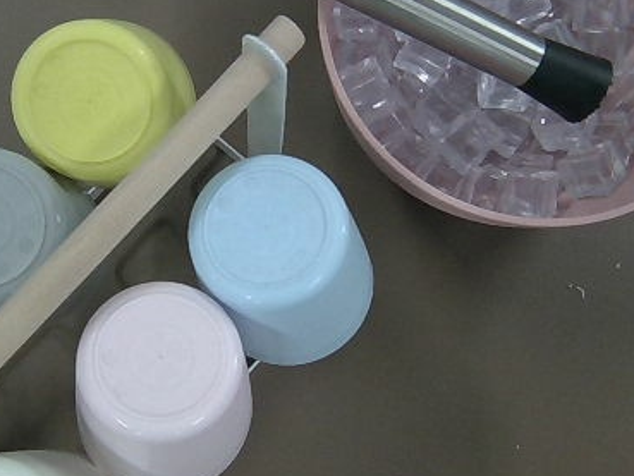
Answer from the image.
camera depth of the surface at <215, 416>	26.6 cm
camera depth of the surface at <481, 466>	42.7 cm
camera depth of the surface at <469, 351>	43.9 cm
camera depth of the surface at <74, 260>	25.7 cm
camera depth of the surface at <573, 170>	41.3 cm
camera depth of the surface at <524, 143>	41.6 cm
